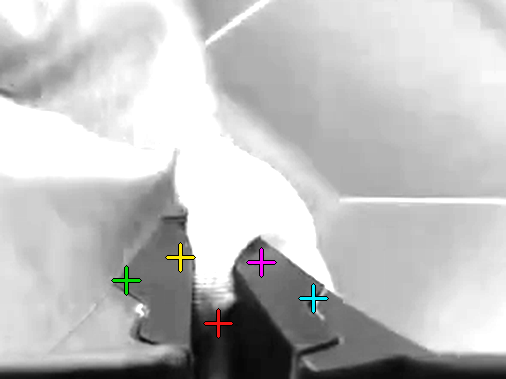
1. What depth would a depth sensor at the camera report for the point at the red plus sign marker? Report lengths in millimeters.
85
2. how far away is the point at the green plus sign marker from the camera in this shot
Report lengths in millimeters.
77
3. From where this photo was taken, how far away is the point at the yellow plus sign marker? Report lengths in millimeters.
85
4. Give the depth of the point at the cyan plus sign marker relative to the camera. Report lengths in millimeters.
75
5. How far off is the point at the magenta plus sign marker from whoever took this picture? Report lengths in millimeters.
86
